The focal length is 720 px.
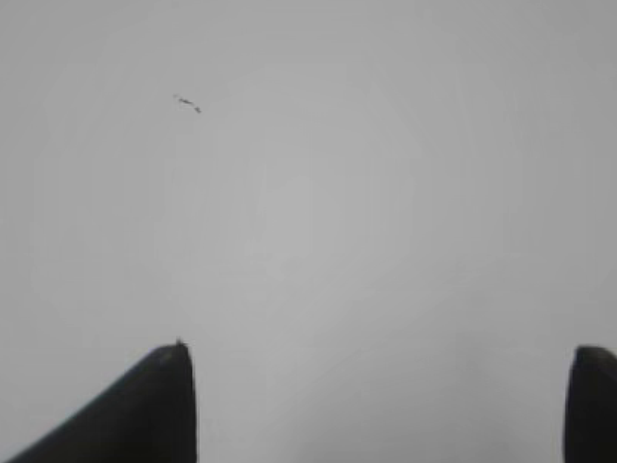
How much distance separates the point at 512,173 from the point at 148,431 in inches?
9.56

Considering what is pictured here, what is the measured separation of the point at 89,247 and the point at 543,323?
191mm

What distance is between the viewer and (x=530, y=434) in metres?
0.28

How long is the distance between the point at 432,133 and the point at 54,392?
188 mm

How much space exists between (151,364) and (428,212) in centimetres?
21.2

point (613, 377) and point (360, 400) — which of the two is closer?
point (613, 377)

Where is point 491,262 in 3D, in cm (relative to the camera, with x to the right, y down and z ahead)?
(7.7, 1.3, 30.2)

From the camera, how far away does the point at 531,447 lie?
28.3cm

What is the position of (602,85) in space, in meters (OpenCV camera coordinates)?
(0.133, -0.066, 0.319)

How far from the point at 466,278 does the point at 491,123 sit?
2.82 inches

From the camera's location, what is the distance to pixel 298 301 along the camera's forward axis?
0.30 meters

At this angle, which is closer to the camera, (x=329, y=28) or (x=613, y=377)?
(x=613, y=377)

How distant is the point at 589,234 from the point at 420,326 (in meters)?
0.08

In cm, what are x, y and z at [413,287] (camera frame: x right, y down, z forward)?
(4.4, 2.3, 30.1)

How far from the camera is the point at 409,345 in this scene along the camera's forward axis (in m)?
0.29

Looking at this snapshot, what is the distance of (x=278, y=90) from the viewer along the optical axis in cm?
32.5

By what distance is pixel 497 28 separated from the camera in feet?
1.08

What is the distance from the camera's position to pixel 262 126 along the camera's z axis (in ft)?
1.05

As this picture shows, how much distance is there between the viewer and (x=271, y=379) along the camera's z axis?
29.5 centimetres

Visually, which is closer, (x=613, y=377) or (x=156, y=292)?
(x=613, y=377)

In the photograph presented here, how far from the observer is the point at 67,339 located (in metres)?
0.30
